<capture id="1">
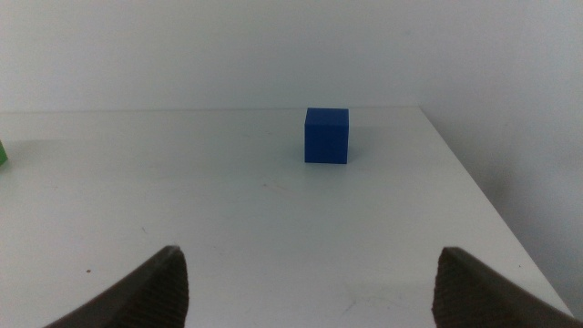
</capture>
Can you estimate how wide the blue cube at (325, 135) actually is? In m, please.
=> roughly 0.050 m
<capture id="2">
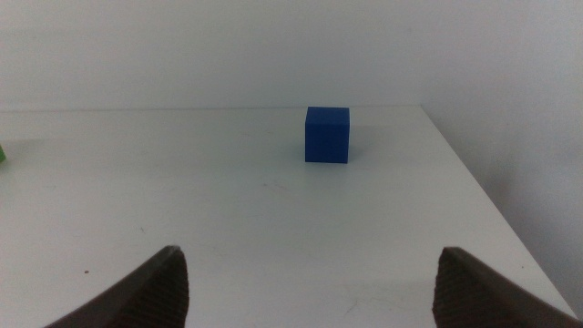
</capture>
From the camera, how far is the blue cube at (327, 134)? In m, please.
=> roughly 0.467 m
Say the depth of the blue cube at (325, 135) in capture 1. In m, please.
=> roughly 0.468 m
